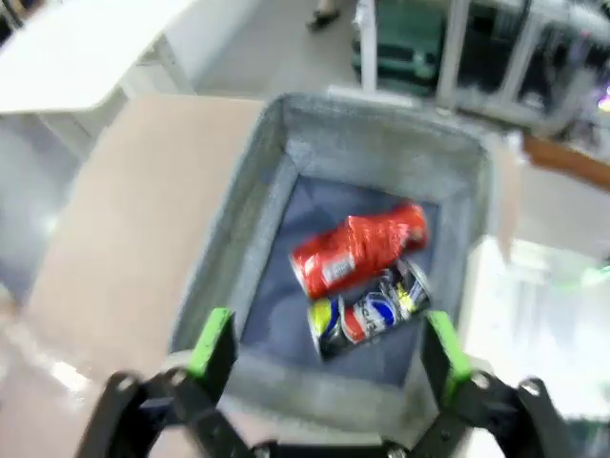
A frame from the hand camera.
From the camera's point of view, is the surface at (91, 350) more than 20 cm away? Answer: Yep
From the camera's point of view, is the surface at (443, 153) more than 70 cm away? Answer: Nope
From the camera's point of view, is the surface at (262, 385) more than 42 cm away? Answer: Nope
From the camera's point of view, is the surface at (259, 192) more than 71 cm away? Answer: Nope
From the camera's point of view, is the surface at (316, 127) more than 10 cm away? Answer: Yep
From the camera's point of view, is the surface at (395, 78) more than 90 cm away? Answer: Yep
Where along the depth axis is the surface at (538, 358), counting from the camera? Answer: About 38.0 cm
